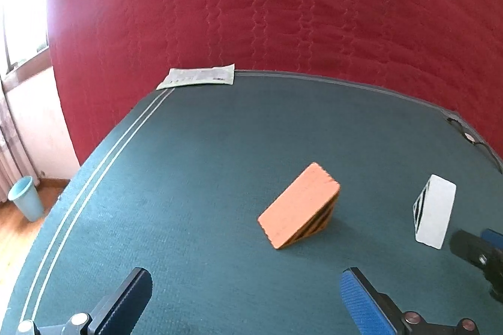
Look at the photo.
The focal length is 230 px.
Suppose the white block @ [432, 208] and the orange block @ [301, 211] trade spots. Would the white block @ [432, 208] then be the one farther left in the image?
yes

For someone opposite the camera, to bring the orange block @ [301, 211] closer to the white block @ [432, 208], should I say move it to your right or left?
left

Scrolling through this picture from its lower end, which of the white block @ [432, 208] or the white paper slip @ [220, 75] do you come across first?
the white block

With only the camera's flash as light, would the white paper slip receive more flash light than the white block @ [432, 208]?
no

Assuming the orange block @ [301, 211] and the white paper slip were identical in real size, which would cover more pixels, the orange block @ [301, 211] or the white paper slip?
the orange block

